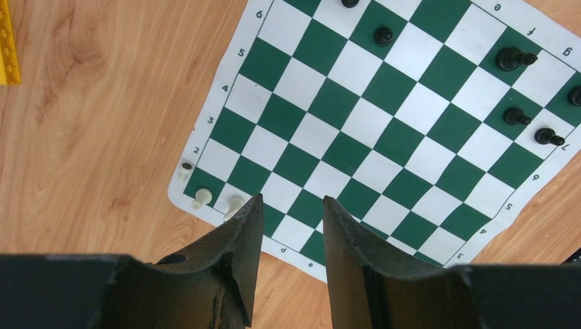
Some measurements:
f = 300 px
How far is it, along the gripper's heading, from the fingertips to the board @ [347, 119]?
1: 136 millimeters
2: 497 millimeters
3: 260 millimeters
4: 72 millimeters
1
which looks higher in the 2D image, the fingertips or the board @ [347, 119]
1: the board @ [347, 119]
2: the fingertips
1
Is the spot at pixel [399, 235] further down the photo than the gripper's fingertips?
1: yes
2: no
1
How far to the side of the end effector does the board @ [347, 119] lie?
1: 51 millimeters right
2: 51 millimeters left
1
